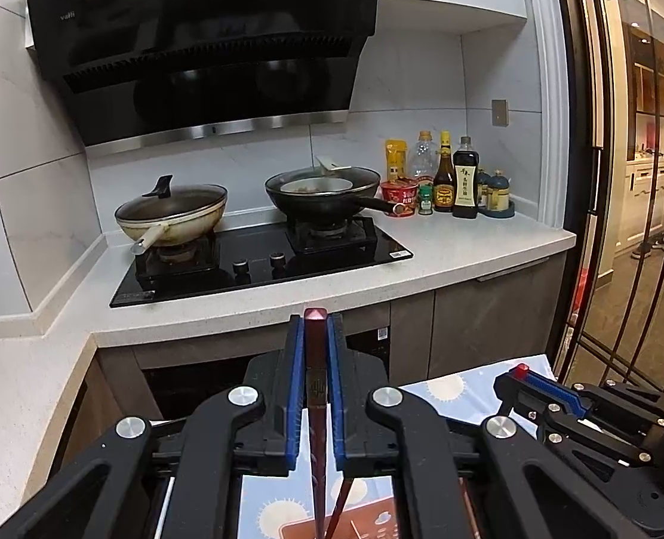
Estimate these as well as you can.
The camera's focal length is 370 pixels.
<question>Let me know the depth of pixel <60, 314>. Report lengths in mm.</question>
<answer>Looks like 706 mm.</answer>
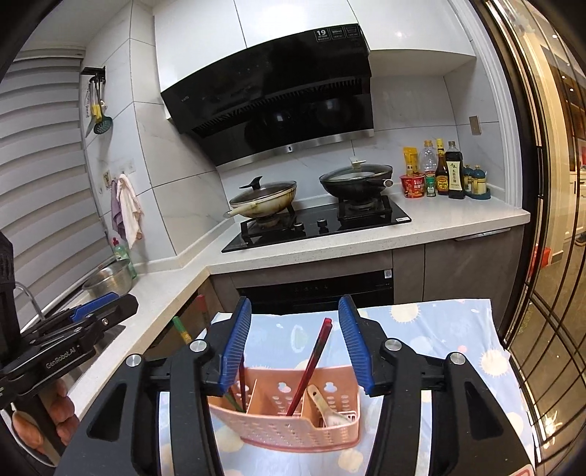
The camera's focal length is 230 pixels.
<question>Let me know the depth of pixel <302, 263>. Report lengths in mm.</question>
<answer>Looks like 761 mm.</answer>
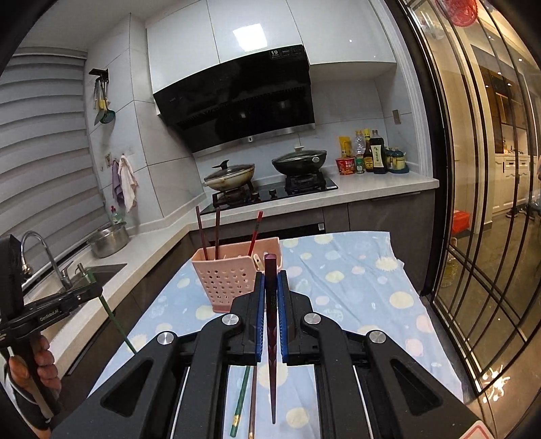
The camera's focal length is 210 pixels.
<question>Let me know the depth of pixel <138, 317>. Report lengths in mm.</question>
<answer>Looks like 585 mm.</answer>
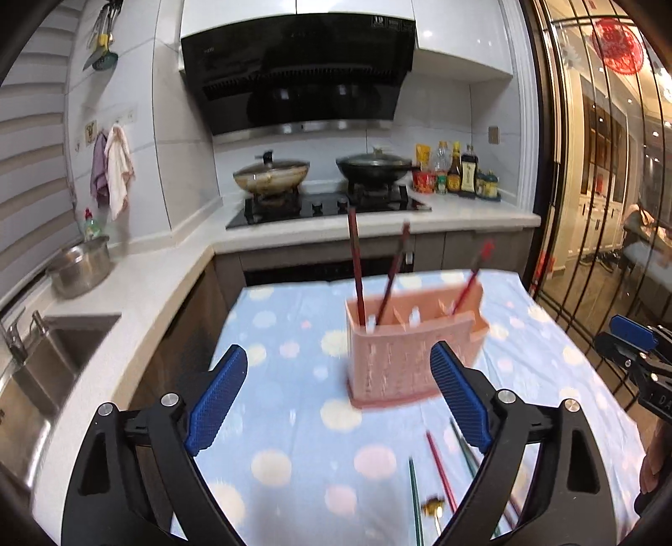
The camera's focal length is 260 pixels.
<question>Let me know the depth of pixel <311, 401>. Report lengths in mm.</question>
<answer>Looks like 324 mm.</answer>
